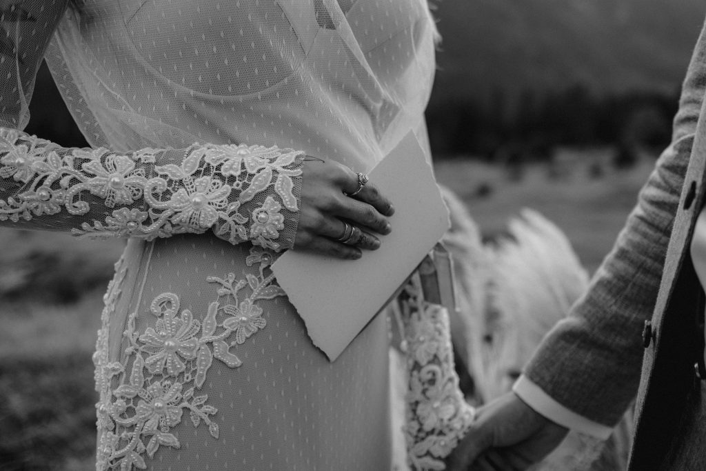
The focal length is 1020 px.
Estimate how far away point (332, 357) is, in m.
0.769
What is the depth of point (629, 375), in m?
0.866
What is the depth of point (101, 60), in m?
0.762
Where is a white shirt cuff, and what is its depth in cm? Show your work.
Pixel: (558, 410)
Edges: (513, 385), (607, 438)
Size in pixels = √((607 − 513)² + (438 − 385)²) = 108 px
Physical size ≈ 9.3 cm
Distance = focal length × physical size / size in pixels = 1020 × 9.3 / 108 = 87.8 cm
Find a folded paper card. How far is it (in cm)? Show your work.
Pixel: (376, 269)
Edges: (309, 333), (431, 172)
Size in pixels = √((431 − 309)² + (333 − 172)²) = 202 px
Physical size ≈ 15.5 cm
Distance = focal length × physical size / size in pixels = 1020 × 15.5 / 202 = 78.3 cm
